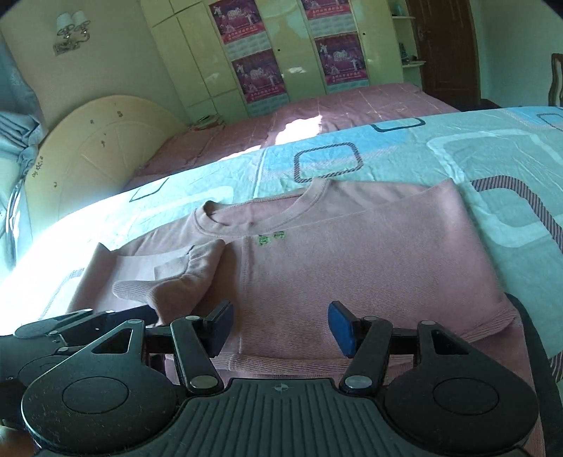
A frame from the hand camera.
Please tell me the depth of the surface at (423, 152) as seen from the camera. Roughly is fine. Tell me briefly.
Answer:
34 centimeters.
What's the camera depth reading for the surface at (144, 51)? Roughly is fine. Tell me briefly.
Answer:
I'd estimate 160 centimeters.
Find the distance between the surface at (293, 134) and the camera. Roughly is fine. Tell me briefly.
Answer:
The camera is 113 centimeters from the surface at (293, 134).
